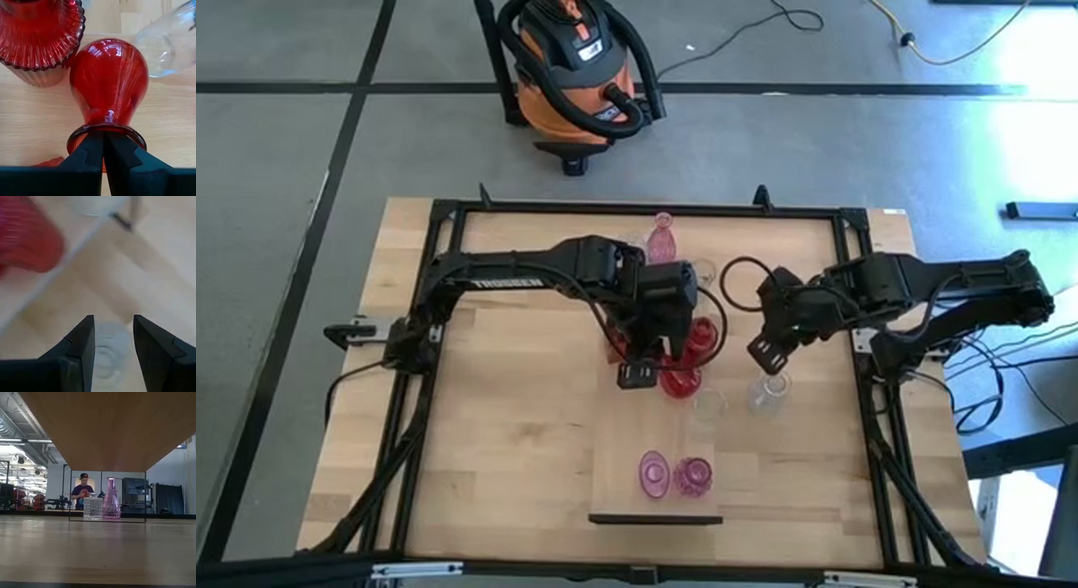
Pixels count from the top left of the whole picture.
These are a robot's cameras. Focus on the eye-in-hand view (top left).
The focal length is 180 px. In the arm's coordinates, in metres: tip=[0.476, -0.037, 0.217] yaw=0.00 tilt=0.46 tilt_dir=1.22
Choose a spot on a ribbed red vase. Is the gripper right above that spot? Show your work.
Ribbed red vase: pixel (31, 37)
Spot straight below the gripper: (82, 124)
Offset right in the image ≈ -0.041 m
Offset up in the image ≈ 0.050 m
Image right, in the arm's axes = (cos(yaw), sin(yaw)) = (cos(0.00), sin(0.00)) = (1.000, 0.000)
Image up, in the arm's axes = (-sin(yaw), cos(yaw)) = (0.000, 1.000)
Move = offset right × image right + offset up × image up = -0.041 × (1.000, 0.000) + 0.050 × (0.000, 1.000) = (-0.041, 0.050) m
Target = tip + move = (0.476, -0.037) + (-0.041, 0.050) = (0.435, 0.013) m
Length of the move = √((-0.041)² + 0.050²) = 0.065 m
Lined up (within 0.02 m)? 0.065 ≥ 0.02, so no
